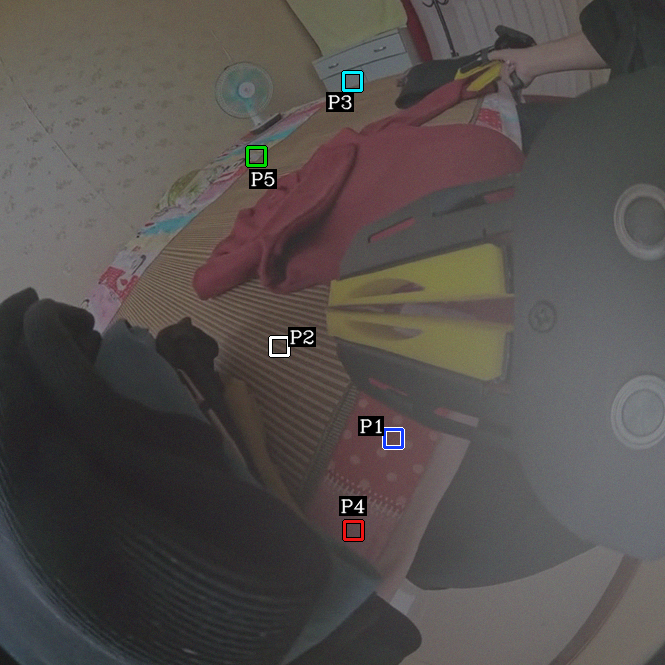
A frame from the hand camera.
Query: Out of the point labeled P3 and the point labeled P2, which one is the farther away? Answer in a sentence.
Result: The point labeled P3 is farther.
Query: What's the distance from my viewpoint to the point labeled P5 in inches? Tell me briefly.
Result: 50.4 inches, roughly.
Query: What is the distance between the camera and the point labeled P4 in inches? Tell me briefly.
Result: About 10.4 inches from the camera.
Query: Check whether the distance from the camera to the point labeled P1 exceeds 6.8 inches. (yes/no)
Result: yes
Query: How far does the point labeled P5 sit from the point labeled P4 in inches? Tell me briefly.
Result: Around 65.6 inches, point to point.
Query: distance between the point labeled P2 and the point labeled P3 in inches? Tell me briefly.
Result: Just about 132.7 inches.
